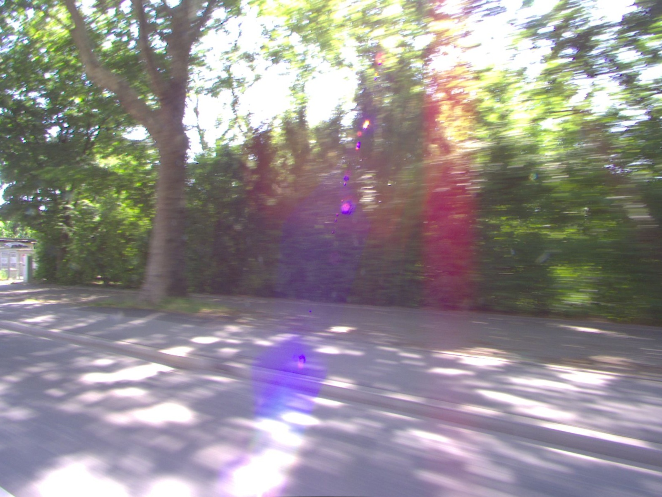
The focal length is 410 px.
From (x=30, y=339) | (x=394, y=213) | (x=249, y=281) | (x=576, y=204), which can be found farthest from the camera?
(x=249, y=281)

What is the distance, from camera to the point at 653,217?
25.6 feet

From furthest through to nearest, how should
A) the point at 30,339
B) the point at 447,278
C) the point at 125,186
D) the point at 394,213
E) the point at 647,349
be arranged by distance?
the point at 125,186
the point at 394,213
the point at 447,278
the point at 30,339
the point at 647,349

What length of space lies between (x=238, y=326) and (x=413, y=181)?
5671 millimetres

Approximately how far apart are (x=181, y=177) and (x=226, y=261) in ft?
18.0

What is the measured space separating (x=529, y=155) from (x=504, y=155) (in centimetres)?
61

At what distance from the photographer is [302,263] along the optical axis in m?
12.3

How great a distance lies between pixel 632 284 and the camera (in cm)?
807

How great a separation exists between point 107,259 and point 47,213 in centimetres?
547

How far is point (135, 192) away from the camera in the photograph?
16404 millimetres

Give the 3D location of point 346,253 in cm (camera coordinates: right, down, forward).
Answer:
(44, 13, 1139)

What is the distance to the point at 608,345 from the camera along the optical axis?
6.70 meters

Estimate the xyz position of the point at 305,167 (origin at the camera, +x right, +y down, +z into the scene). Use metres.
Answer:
(-0.87, -2.60, 13.63)

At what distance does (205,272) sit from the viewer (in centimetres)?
1451

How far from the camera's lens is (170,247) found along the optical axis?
10.4 meters

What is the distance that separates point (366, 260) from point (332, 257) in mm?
1275

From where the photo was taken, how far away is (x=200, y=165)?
50.8ft

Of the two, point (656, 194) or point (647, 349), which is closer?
point (647, 349)

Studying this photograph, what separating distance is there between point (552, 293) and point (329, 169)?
7206 millimetres

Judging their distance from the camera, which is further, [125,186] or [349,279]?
[125,186]

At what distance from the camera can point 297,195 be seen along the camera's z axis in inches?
483

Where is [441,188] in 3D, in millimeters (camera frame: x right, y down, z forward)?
(2482, -1291, 9235)

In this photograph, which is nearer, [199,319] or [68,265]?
[199,319]
